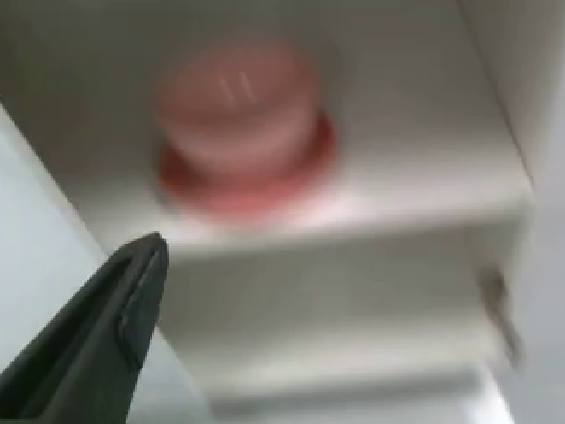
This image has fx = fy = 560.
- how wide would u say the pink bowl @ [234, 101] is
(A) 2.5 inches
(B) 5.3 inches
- B
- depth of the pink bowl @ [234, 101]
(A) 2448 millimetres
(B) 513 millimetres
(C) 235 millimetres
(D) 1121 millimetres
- B
